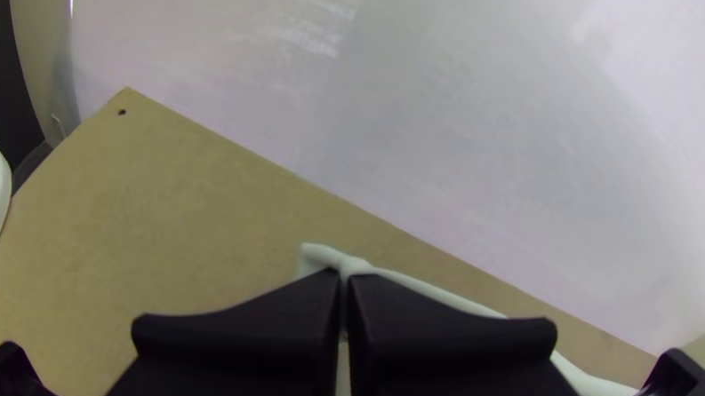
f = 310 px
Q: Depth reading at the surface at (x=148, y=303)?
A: 12.9 cm or so.
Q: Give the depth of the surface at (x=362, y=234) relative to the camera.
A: That's 20.8 cm.
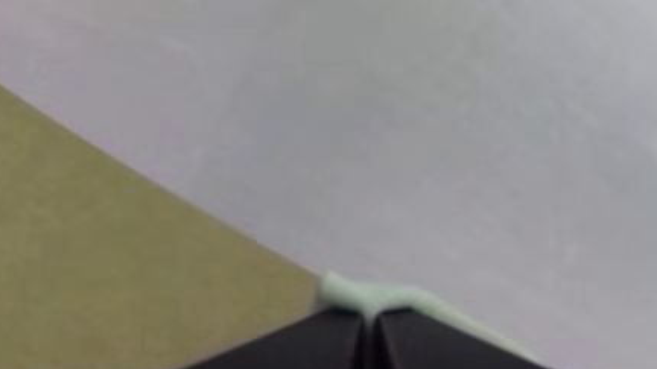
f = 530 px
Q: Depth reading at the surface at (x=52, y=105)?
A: 37.6 cm or so.
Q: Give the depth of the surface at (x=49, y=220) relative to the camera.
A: That's 18.3 cm.
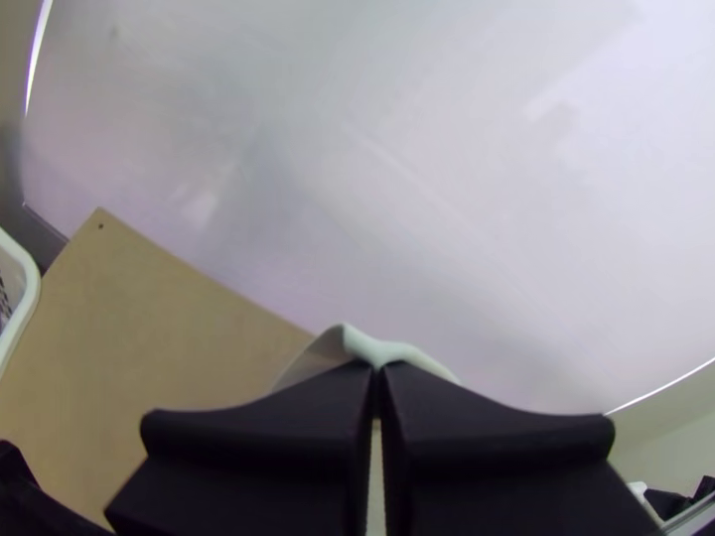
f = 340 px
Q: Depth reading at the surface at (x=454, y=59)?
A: 32.4 cm or so.
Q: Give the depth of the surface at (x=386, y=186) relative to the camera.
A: That's 45.9 cm.
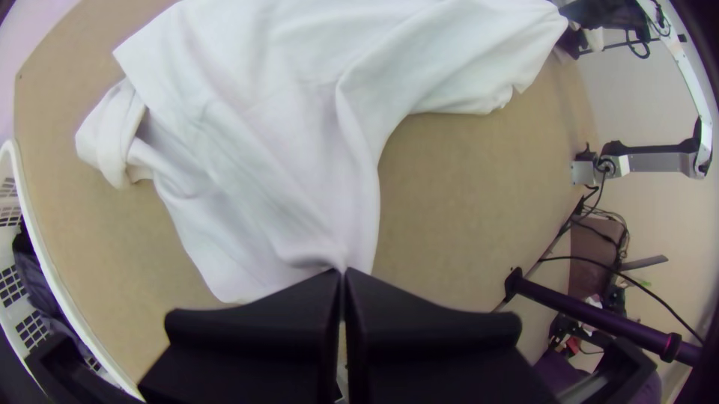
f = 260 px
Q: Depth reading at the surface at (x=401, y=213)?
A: 28.5 cm or so.
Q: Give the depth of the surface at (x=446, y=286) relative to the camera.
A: That's 31.6 cm.
